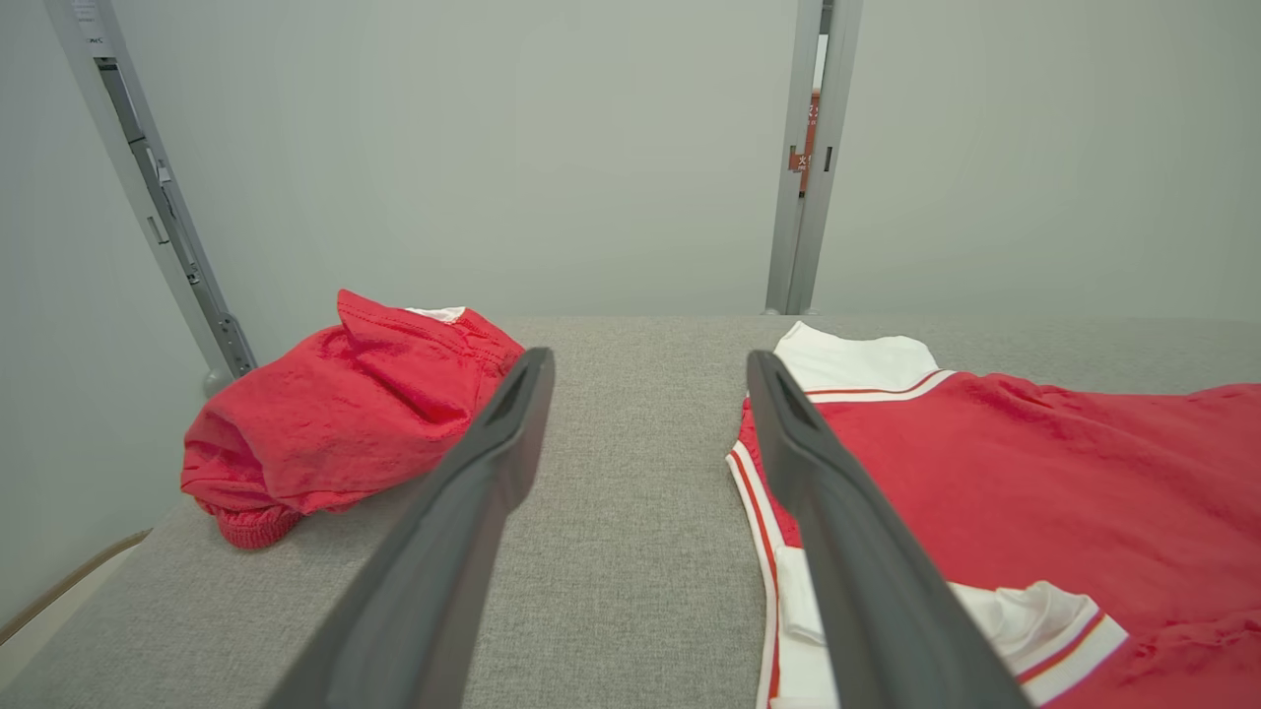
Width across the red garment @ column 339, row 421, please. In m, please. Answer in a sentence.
The red garment @ column 339, row 421 measures 0.093m across.
